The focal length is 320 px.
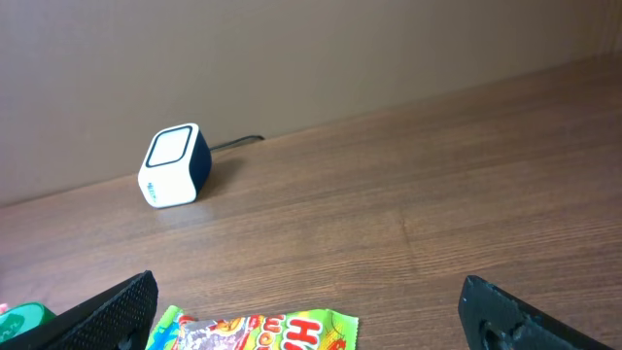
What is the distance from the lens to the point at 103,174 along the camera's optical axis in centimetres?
66.7

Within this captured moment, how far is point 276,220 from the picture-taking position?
0.40 meters

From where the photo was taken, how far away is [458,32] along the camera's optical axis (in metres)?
0.52

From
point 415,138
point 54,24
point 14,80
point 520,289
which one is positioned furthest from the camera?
point 14,80

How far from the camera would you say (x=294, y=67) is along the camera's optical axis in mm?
553

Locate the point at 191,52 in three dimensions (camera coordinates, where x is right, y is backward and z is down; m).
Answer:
(-0.200, -0.539, -0.208)

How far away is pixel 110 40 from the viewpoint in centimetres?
52.7

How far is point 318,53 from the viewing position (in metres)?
0.54

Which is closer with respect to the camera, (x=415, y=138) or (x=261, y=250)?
(x=261, y=250)

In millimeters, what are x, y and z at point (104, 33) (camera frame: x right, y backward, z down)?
(-340, -521, -234)

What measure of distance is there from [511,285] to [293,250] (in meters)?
0.20

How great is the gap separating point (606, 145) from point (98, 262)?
644mm

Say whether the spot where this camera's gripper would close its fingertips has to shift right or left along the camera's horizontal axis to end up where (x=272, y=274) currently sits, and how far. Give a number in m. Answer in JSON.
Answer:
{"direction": "left", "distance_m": 0.036}

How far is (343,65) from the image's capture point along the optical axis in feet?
1.81

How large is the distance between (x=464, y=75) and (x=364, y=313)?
0.48 meters

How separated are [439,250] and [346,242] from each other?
9.2cm

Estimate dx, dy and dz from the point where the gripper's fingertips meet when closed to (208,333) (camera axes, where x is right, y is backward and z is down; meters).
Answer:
(-0.080, -0.157, 0.094)

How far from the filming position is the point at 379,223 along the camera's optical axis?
0.34 metres

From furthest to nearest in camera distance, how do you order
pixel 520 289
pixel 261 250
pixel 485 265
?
pixel 261 250 → pixel 485 265 → pixel 520 289

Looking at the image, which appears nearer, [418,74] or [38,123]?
[418,74]

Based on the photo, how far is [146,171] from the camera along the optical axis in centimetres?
48.4

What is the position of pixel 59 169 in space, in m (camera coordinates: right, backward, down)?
(-0.526, -0.661, -0.009)

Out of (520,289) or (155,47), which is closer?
(520,289)

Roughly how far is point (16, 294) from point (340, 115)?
1.824ft

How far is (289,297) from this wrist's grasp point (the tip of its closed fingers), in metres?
0.21

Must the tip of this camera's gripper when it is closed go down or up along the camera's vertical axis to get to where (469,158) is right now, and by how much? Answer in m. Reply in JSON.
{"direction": "up", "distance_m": 0.054}

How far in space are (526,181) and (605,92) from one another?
24.6 cm
